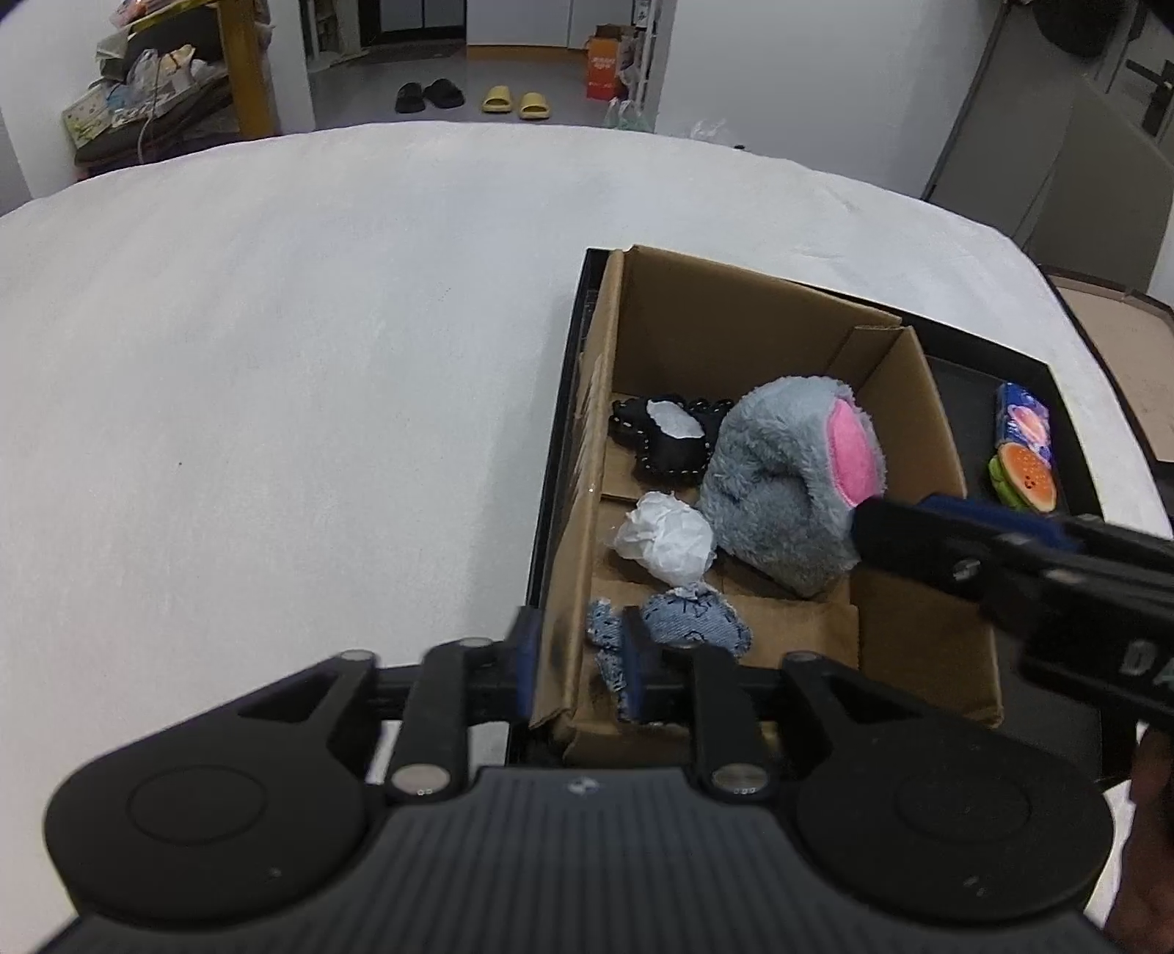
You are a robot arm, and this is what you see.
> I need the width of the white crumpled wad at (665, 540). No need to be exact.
4 cm
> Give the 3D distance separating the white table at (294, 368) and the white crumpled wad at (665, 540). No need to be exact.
24 cm
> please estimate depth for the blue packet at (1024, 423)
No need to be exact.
28 cm
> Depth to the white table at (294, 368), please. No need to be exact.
29 cm
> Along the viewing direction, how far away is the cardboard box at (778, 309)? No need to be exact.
22 cm
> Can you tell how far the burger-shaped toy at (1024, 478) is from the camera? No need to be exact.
25 cm
